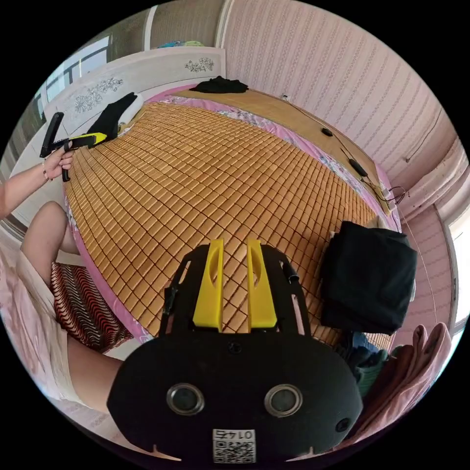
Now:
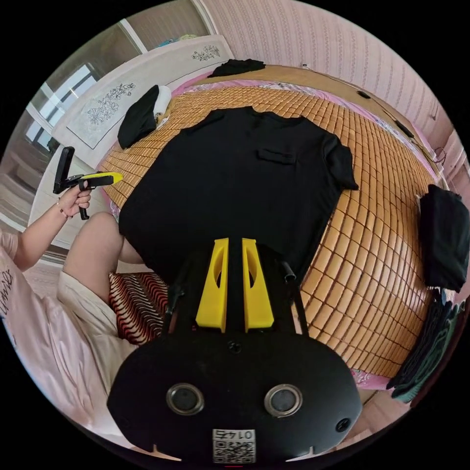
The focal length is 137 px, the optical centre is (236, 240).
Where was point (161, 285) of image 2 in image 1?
[89, 280]
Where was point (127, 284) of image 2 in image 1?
[63, 273]
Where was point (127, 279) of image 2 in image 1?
[63, 269]
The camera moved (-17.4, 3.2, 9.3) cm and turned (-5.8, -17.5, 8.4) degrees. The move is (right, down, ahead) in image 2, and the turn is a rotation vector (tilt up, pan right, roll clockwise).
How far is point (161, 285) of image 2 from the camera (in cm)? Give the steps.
Same point in image 1: (89, 280)
Lens distortion: too large to triangulate
Depth by eye ≈ 42.9 cm
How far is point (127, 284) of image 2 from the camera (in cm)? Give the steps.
Same point in image 1: (63, 273)
Lens distortion: too large to triangulate
Depth by eye ≈ 34.5 cm
